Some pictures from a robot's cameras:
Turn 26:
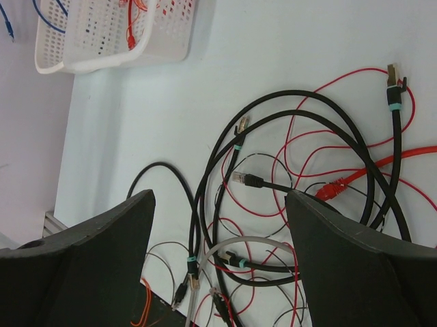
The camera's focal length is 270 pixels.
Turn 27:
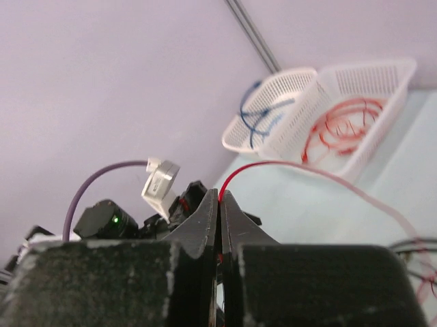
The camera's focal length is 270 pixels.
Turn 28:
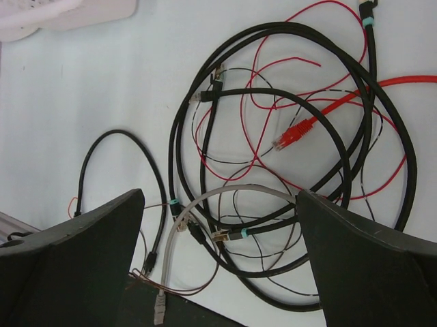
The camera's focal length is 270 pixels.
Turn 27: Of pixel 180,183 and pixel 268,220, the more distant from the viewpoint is pixel 180,183.
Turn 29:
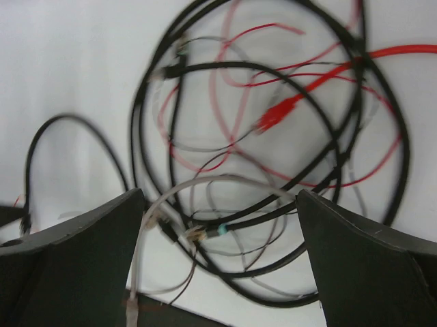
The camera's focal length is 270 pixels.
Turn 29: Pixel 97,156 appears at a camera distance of 33.7 centimeters.
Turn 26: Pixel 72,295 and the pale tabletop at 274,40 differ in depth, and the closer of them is pixel 72,295.
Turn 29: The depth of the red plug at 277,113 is 23.3 centimeters.
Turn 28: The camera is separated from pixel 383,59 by 24.5 centimeters.
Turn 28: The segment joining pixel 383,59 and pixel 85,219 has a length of 27.5 centimeters.
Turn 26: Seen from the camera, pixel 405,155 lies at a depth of 24.0 centimeters.
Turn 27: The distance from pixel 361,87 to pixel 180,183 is 61.2 centimeters.
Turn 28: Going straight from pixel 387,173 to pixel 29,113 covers 63.5 centimeters.
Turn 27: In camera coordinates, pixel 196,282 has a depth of 4.8 centimeters.
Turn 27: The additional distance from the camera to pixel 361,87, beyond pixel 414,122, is 11.8 centimeters.
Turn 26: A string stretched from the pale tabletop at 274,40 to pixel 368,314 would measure 33.2 centimeters.
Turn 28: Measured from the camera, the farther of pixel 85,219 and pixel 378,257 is pixel 85,219.
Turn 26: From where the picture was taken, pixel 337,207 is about 27.5 centimeters away.
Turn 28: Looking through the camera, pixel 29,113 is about 54.3 centimeters away.
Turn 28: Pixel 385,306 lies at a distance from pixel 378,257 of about 1.2 centimeters.
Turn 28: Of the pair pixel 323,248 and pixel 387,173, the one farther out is pixel 387,173.
